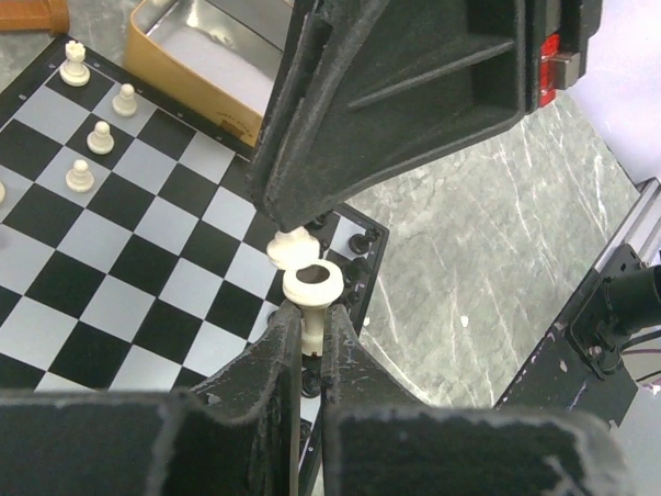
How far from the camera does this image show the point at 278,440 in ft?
0.205

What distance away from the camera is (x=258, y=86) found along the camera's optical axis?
410mm

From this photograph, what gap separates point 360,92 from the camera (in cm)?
12.3

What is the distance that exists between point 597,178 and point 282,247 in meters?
0.628

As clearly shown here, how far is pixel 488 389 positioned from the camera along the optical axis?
1.368 ft

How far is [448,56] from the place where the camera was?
0.128 m

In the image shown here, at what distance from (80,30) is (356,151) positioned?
325 mm

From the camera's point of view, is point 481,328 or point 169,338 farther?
point 481,328

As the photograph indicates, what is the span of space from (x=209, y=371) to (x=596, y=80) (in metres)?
0.698

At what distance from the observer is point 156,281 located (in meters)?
0.301

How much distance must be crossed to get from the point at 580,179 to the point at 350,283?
1.360 feet

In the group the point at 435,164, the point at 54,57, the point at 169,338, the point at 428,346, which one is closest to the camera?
the point at 169,338

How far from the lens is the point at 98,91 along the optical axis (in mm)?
327

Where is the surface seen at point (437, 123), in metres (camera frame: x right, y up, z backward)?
(0.032, 0.037, -0.140)

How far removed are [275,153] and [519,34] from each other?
72 millimetres

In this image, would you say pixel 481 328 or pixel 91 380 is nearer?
pixel 91 380

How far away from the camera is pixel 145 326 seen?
288mm

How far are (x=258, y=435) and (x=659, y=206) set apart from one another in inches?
31.88

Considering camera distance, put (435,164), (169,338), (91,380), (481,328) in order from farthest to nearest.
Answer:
1. (435,164)
2. (481,328)
3. (169,338)
4. (91,380)

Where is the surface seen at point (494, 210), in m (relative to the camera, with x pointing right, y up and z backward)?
(0.177, 0.040, -0.506)

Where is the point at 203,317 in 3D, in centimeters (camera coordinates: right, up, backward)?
(-8.2, -4.5, -30.6)

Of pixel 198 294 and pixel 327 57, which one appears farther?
pixel 198 294

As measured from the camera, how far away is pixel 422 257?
435 millimetres
